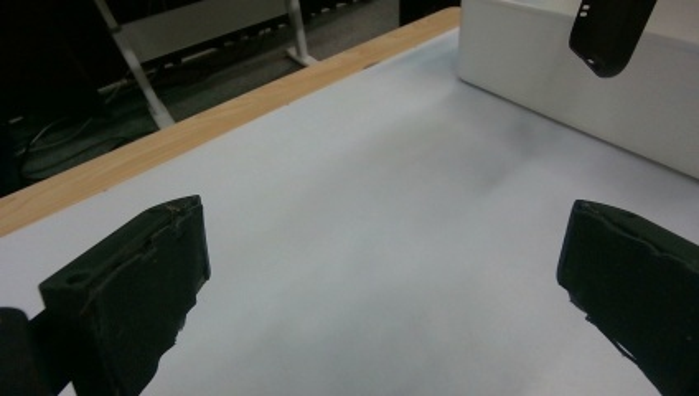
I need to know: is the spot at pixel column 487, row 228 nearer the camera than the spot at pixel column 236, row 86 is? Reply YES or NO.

YES

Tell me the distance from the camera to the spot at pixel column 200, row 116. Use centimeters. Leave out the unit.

43.6

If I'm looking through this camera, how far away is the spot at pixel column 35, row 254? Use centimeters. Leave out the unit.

27.7

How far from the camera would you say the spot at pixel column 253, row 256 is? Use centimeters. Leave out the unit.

26.0

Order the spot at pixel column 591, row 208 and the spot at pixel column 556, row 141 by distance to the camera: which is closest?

spot at pixel column 591, row 208

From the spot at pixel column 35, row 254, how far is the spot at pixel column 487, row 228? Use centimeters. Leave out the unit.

34.7

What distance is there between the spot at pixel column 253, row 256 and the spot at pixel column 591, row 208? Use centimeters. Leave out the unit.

22.2

